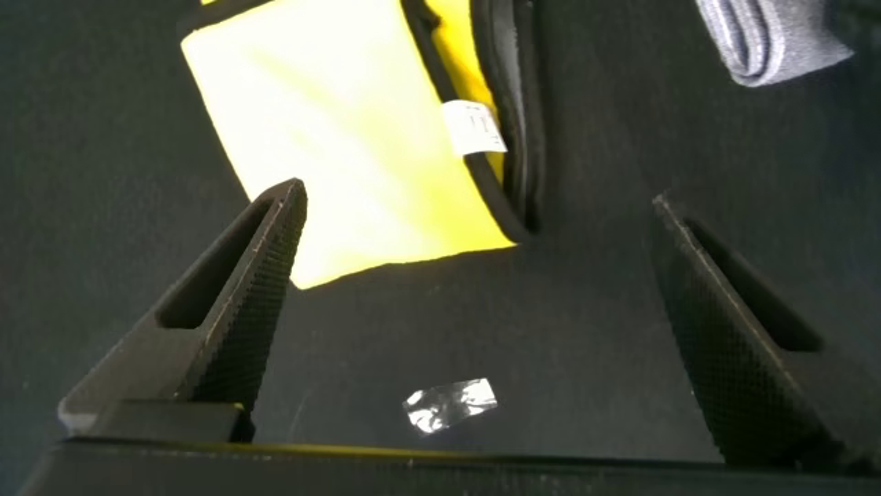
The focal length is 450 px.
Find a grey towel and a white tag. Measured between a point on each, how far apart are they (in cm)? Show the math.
Grey towel: pixel (772, 36), depth: about 21.7 cm
White tag: pixel (475, 137), depth: about 19.1 cm
Difference in the image plane: about 16.0 cm
Depth difference = 21.7 - 19.1 = 2.6 cm
Distance = sqrt(difference in the image plane^2 + depth difference^2) = sqrt(16.0^2 + 2.6^2) = 16.2 cm
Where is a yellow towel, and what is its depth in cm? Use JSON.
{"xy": [320, 95], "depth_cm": 20.3}
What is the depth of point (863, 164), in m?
0.237
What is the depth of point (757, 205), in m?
0.247
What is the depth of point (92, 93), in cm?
25.6
